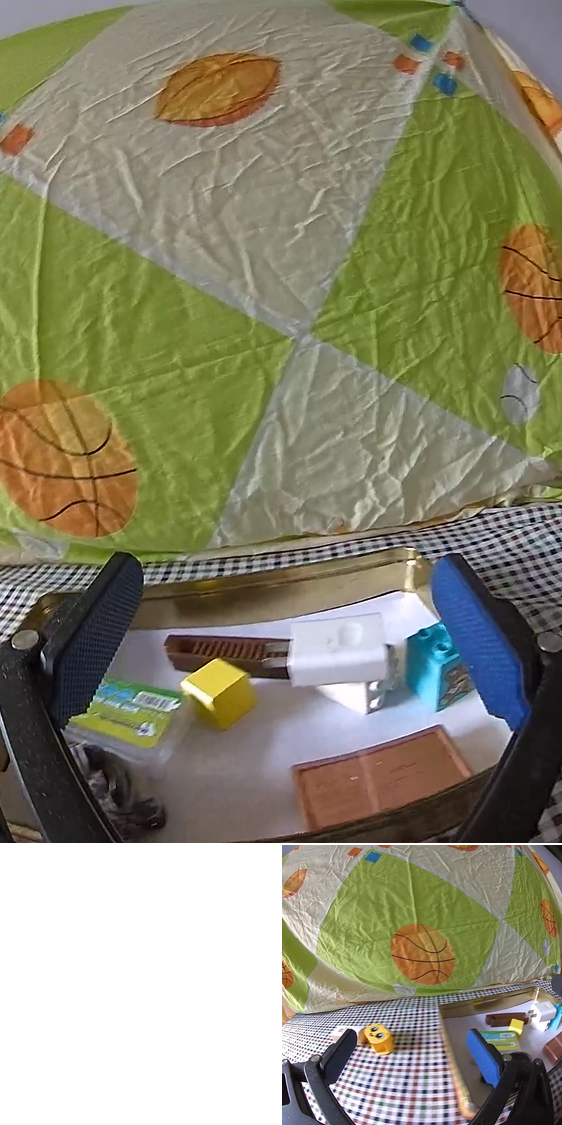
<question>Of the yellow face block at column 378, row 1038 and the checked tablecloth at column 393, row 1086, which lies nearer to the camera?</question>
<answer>Comparing how far the yellow face block at column 378, row 1038 and the checked tablecloth at column 393, row 1086 are from the camera, the nearer is the checked tablecloth.</answer>
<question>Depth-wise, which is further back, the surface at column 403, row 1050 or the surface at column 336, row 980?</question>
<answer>For the surface at column 403, row 1050 versus the surface at column 336, row 980, the deeper object is the surface at column 336, row 980.</answer>
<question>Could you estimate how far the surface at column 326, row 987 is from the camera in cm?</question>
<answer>The surface at column 326, row 987 sits 33.8 cm from the camera.</answer>
